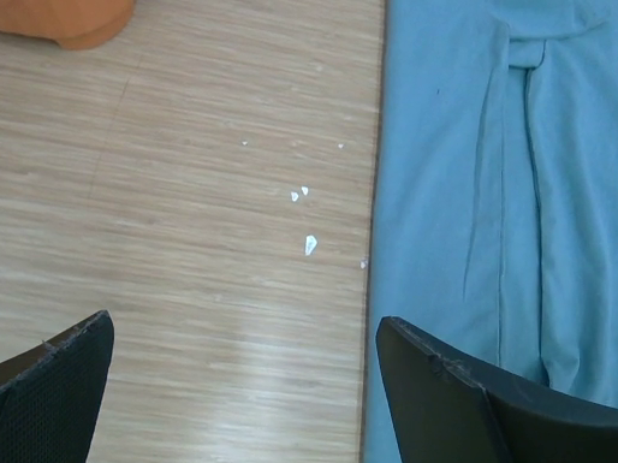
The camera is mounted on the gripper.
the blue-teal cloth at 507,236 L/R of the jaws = right
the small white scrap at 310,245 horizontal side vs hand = right
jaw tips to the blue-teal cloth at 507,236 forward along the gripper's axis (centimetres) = 19.9
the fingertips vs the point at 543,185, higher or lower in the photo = lower
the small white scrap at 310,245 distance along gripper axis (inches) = 6.9
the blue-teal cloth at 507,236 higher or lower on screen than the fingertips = higher
